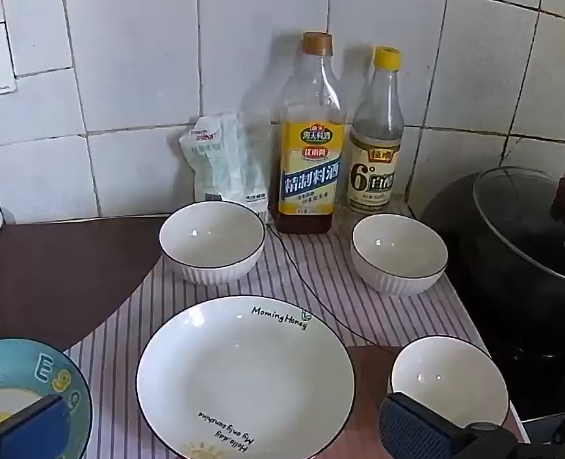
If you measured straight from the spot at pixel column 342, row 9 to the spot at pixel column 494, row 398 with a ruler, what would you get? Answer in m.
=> ~0.444m
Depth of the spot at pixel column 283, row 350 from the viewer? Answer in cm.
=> The spot at pixel column 283, row 350 sits about 47.6cm away.
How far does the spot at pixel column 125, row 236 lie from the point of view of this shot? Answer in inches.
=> The spot at pixel column 125, row 236 sits about 23.9in away.
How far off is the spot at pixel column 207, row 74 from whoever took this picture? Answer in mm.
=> Close to 552mm.
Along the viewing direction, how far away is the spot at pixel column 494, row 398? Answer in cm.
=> 40.0cm, roughly.
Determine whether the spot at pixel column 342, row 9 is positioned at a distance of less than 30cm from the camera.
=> No
